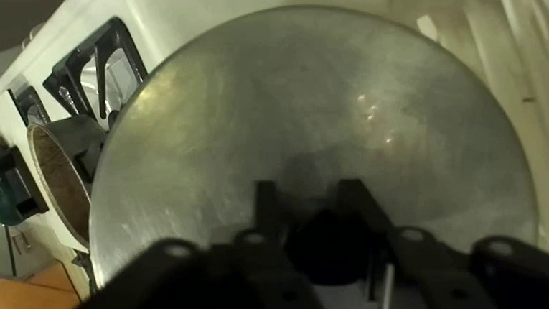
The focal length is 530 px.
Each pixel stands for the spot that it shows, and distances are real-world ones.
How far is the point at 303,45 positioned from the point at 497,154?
0.217ft

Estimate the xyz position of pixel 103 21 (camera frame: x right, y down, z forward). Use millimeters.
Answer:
(-172, -135, 514)

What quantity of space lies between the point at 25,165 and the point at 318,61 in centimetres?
94.2

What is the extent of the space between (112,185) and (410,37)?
10.4cm

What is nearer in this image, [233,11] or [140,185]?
[140,185]

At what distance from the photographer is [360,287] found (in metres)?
0.14

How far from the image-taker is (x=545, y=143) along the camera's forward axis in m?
0.22

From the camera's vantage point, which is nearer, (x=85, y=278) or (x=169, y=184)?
(x=169, y=184)

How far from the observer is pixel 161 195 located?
166mm

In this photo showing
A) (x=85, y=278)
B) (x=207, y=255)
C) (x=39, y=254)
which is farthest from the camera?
(x=39, y=254)

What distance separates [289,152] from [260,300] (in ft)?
0.25

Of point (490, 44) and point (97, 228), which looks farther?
point (490, 44)

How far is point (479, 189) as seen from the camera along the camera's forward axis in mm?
165

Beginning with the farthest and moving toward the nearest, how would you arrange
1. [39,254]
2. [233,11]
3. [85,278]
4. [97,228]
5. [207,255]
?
[39,254]
[85,278]
[233,11]
[97,228]
[207,255]

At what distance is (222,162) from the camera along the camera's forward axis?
0.17m

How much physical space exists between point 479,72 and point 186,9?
0.396 feet

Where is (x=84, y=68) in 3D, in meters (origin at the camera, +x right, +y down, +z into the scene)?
(-0.222, -0.100, 0.595)

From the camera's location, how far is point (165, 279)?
108mm

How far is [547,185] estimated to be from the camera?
225 millimetres

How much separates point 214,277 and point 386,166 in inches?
2.86

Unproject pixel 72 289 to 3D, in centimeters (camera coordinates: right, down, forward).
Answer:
(-49.6, 33.3, 124.8)

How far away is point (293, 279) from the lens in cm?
10.1

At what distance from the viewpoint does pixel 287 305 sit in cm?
9.2
